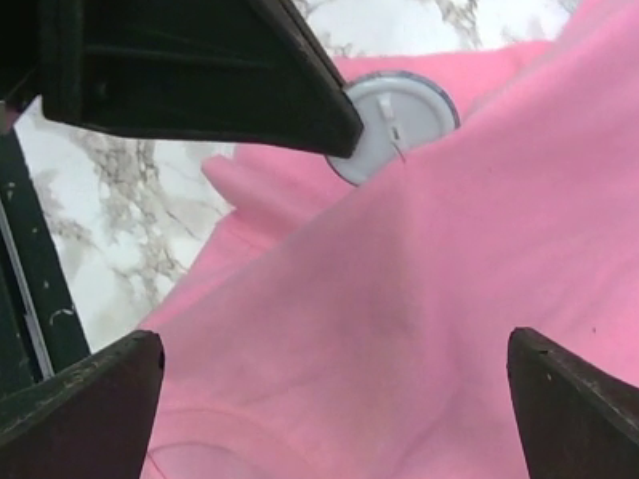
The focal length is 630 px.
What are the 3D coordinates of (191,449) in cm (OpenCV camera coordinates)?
(-6.2, 10.2, 30.5)

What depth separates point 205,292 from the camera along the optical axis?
0.336m

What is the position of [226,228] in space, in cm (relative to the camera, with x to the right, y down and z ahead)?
(-5.0, -0.6, 34.7)

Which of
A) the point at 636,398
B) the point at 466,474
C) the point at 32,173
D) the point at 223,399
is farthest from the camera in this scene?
the point at 32,173

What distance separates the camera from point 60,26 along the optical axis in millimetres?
154

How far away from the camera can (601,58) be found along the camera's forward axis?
0.307 meters

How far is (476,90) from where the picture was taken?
12.77 inches

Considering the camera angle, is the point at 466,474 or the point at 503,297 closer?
the point at 466,474

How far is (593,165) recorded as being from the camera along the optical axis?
287mm

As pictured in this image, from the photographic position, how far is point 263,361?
309 mm

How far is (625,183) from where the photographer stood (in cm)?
27.9

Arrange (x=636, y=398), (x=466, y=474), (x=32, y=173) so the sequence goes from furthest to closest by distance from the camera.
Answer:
(x=32, y=173)
(x=466, y=474)
(x=636, y=398)

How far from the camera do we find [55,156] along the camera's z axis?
1.392 ft

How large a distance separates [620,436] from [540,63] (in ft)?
0.894

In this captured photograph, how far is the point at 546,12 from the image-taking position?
0.329m

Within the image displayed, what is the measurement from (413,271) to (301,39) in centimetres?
15.1

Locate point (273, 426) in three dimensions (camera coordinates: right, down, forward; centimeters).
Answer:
(-2.2, 8.8, 29.5)

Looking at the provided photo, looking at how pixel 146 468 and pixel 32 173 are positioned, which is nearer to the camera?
pixel 146 468

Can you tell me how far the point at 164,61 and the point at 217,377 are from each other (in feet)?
0.603

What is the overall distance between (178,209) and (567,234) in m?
0.214

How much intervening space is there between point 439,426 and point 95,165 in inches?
10.66

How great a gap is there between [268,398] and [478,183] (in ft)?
0.477
